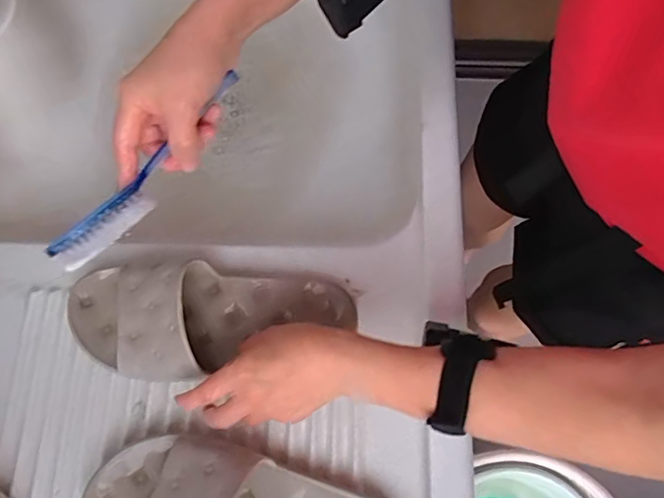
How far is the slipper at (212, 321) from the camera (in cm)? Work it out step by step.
Edge pixels: (71, 328), (357, 310)
Real span across the view ≈ 25.7 cm
Span in pixels = √((357 − 71)² + (328 − 310)²) = 287 px
Focal length ≈ 540 px
Depth = focal length × real span ÷ span in pixels = 540 × 25.7 ÷ 287 = 48.4 cm
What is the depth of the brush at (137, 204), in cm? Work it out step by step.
Edge pixels: (50, 258), (238, 76)
Real span across the view ≈ 19.2 cm
Span in pixels = √((238 − 50)² + (258 − 76)²) = 262 px
Depth = focal length × real span ÷ span in pixels = 540 × 19.2 ÷ 262 = 39.6 cm
